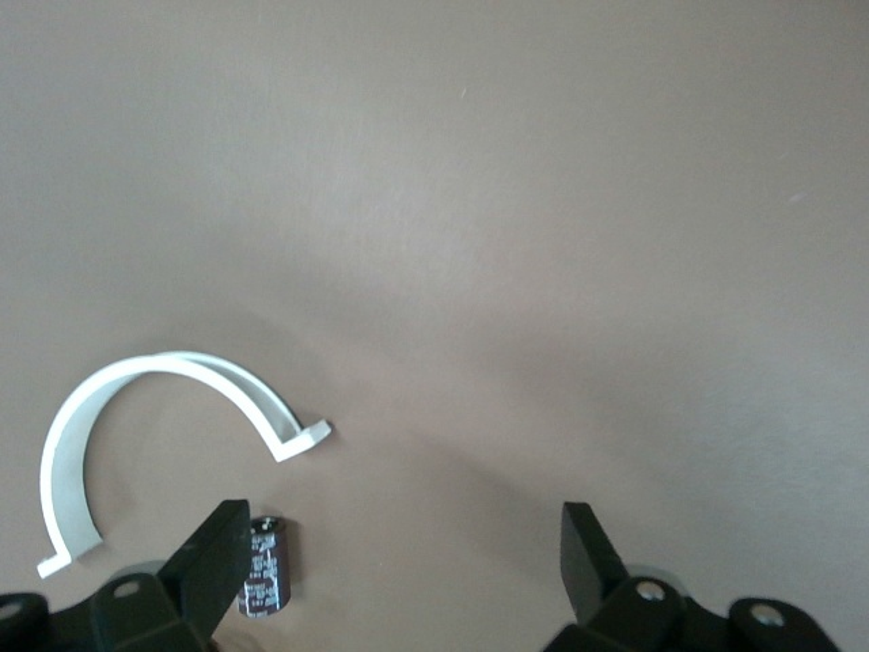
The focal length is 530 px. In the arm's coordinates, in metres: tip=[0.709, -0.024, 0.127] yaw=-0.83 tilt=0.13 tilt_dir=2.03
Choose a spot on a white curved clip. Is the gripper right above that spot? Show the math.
White curved clip: at (82, 435)
Spot straight below the gripper: (450, 430)
Gap right in the image ≈ -0.228 m
Gap up in the image ≈ -0.005 m
Image right, in the arm's axes = (cos(yaw), sin(yaw)) = (cos(-0.83), sin(-0.83)) = (0.675, -0.738)
Image up, in the arm's axes = (-sin(yaw), cos(yaw)) = (0.738, 0.675)
Move = gap right × image right + gap up × image up = -0.228 × (0.675, -0.738) + (-0.005) × (0.738, 0.675) = (-0.158, 0.165) m
New position = tip + move = (0.709, -0.024) + (-0.158, 0.165) = (0.551, 0.141) m
Length of the move = √((-0.158)² + 0.165²) = 0.228 m
Lined up (within 0.02 m)? 0.228 ≥ 0.02, so no
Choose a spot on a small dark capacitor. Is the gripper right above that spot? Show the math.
Small dark capacitor: at (265, 586)
Spot straight below the gripper: (450, 430)
Gap right in the image ≈ -0.105 m
Gap up in the image ≈ -0.085 m
Image right, in the arm's axes = (cos(yaw), sin(yaw)) = (cos(-0.83), sin(-0.83)) = (0.675, -0.738)
Image up, in the arm's axes = (-sin(yaw), cos(yaw)) = (0.738, 0.675)
Move = gap right × image right + gap up × image up = -0.105 × (0.675, -0.738) + (-0.085) × (0.738, 0.675) = (-0.134, 0.020) m
New position = tip + move = (0.709, -0.024) + (-0.134, 0.020) = (0.575, -0.004) m
Length of the move = √((-0.134)² + 0.020²) = 0.135 m
Lined up (within 0.02 m)? 0.135 ≥ 0.02, so no
